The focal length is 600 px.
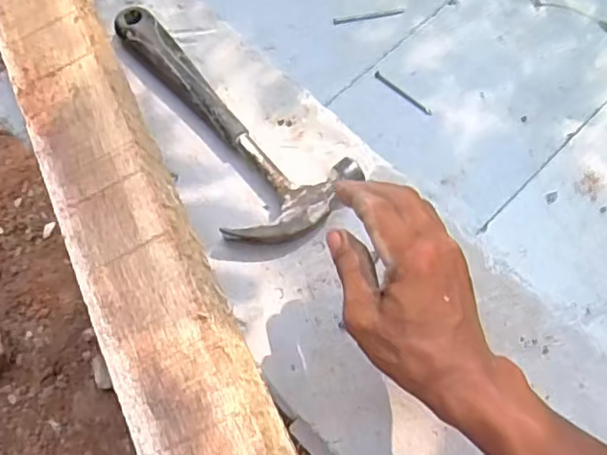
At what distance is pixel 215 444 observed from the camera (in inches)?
10.92

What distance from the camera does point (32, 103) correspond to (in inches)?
14.79

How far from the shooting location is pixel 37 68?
0.385 metres

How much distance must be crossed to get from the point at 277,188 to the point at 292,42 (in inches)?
9.35

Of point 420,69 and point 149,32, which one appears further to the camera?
point 420,69

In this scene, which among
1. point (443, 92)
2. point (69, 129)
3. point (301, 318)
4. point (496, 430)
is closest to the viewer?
point (496, 430)

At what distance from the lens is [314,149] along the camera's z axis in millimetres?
488

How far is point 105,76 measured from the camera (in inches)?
14.59

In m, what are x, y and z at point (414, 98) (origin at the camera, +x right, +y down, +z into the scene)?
(0.114, -0.132, 0.611)

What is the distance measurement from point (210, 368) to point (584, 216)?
42.9 cm

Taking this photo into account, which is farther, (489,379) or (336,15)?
(336,15)

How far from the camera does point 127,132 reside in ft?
1.150

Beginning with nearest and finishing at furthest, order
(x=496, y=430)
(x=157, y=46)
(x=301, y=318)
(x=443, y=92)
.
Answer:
1. (x=496, y=430)
2. (x=301, y=318)
3. (x=157, y=46)
4. (x=443, y=92)

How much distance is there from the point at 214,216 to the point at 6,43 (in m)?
0.179

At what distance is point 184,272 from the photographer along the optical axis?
0.311 m

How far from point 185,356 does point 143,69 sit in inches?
11.93

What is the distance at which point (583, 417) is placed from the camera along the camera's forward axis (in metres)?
0.419

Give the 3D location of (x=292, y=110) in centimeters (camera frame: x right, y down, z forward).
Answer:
(-0.9, -9.7, 50.3)

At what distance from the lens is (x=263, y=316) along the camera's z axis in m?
0.451

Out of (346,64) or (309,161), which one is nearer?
(309,161)

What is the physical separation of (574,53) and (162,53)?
42.5cm

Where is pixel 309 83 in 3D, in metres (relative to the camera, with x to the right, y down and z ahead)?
(0.007, -0.148, 0.620)

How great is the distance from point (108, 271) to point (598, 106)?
51.8 cm
